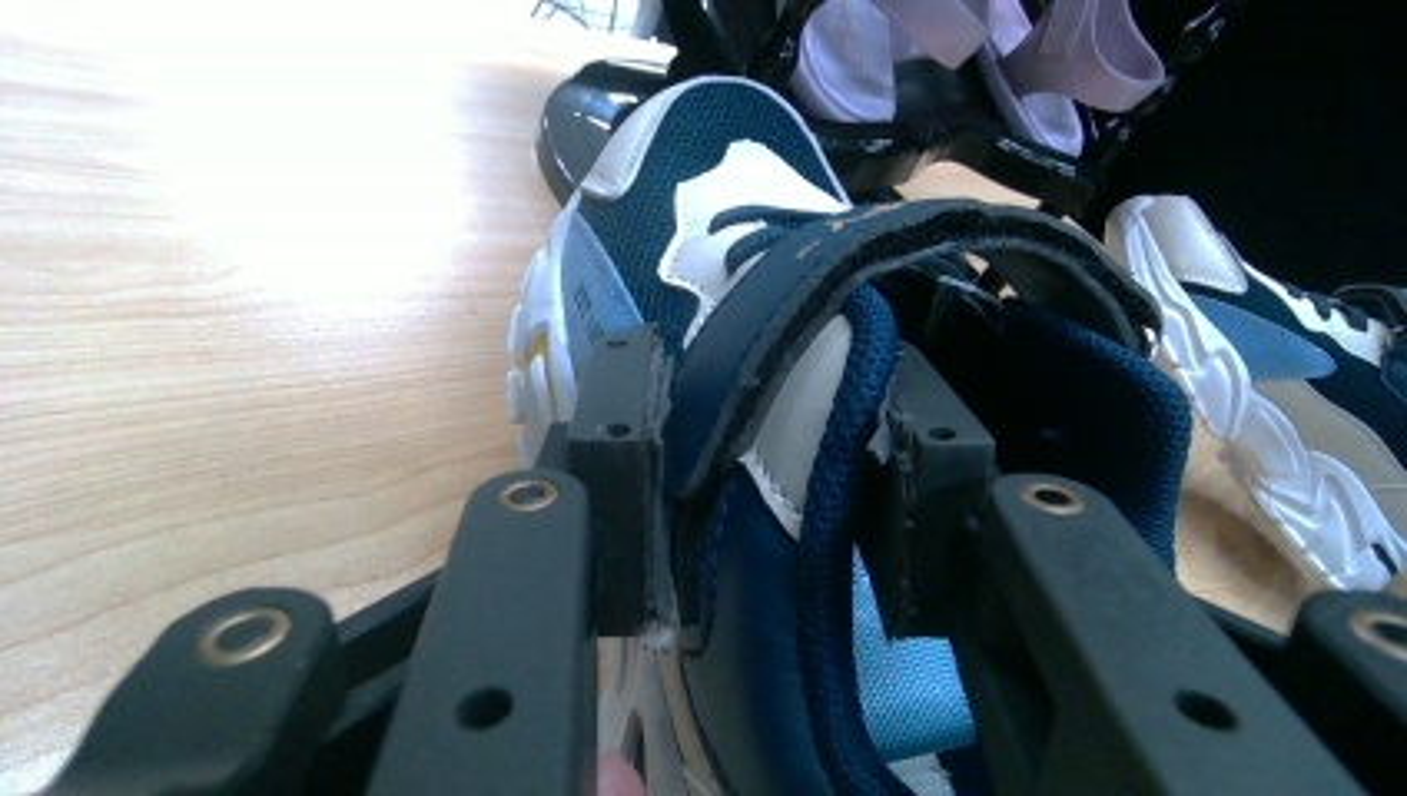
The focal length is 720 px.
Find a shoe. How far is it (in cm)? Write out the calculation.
Location: (1272, 356)
Edges: (1206, 424), (1368, 319)
Span in pixels = sqrt((1368 - 1206)^2 + (424 - 319)^2) = 193 px
Actual span ≈ 9.2 cm
Distance = focal length * actual span / span in pixels = 720 * 9.2 / 193 = 34.3 cm
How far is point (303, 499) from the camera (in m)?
0.197
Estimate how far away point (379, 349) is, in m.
0.243
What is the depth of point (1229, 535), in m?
0.361
